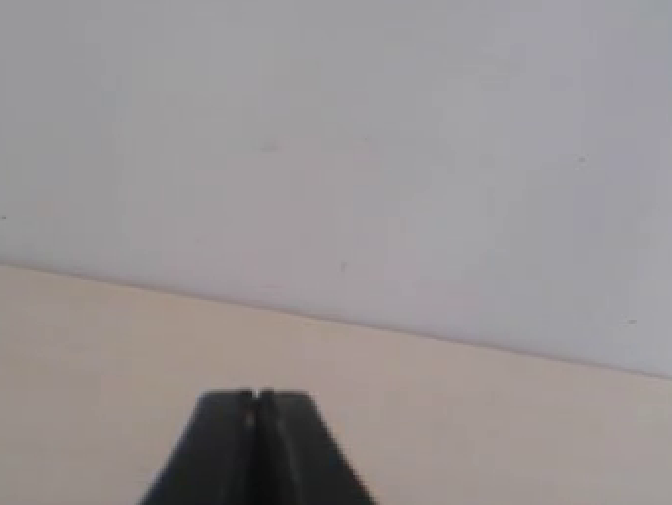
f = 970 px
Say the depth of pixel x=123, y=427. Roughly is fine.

54 centimetres

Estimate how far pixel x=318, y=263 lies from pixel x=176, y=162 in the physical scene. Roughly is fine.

13 centimetres

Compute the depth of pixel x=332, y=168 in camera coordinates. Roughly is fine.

69 centimetres

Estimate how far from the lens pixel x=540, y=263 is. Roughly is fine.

76 centimetres

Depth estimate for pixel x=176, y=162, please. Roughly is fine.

67 centimetres

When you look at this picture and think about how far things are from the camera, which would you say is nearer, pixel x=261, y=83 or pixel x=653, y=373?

pixel x=261, y=83

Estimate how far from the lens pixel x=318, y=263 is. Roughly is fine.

73 centimetres

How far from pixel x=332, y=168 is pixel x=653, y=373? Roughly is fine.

34 centimetres

